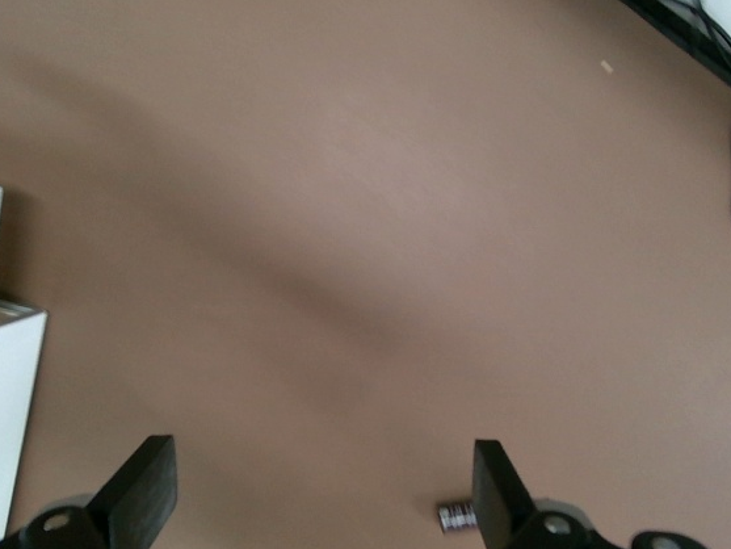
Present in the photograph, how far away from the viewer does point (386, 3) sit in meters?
0.505

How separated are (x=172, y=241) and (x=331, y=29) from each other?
273mm

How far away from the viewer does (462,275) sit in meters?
0.544

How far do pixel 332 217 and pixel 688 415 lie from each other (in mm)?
454

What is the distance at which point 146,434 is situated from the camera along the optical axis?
1.859ft

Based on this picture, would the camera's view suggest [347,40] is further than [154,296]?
No

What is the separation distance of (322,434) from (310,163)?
296mm

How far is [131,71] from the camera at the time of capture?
1.679ft

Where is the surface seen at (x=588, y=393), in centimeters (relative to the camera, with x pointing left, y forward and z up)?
(-24.7, 56.3, -13.2)

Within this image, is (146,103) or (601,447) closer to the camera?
(146,103)

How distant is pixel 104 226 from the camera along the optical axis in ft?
1.750

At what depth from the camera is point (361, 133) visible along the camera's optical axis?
0.523 m

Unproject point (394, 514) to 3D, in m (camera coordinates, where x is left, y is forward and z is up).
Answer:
(-0.033, 0.581, -0.273)

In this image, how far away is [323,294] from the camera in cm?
54.6

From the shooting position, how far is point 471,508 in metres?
0.563

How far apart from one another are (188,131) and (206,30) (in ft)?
0.337

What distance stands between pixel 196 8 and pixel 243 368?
1.235 ft

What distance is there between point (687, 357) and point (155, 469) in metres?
0.591

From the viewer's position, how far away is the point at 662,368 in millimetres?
560

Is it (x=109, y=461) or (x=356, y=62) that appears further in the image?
(x=109, y=461)

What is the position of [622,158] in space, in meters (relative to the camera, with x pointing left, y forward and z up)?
(-0.269, 0.528, 0.122)
